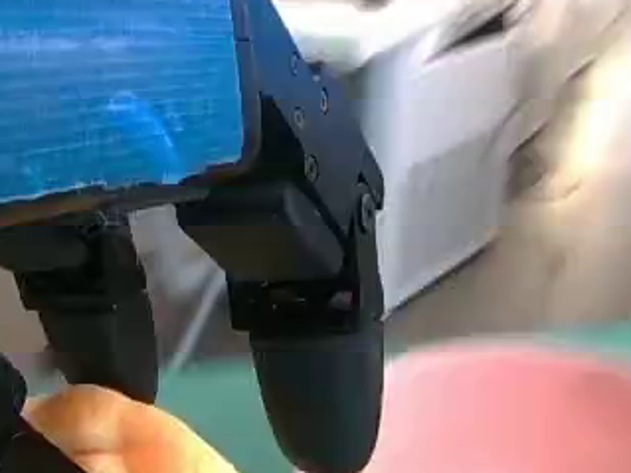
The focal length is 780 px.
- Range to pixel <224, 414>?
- Around 44.4 cm.
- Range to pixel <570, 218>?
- Around 210.5 cm.
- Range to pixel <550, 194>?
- Around 224.4 cm.
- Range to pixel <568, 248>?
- Around 194.4 cm.
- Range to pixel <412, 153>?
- Around 152.4 cm.
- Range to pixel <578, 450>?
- Around 34.3 cm.
